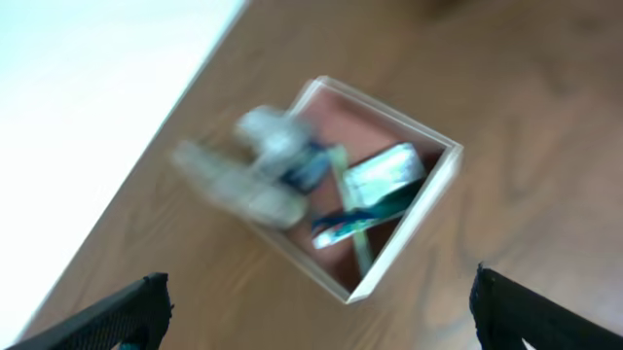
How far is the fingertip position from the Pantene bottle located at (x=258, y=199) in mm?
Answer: 239
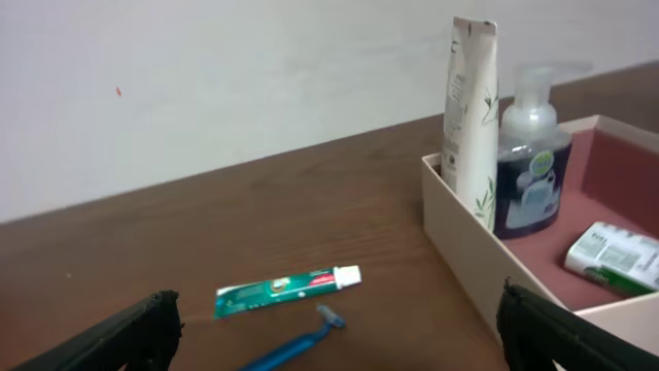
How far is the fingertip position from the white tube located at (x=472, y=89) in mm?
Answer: 201
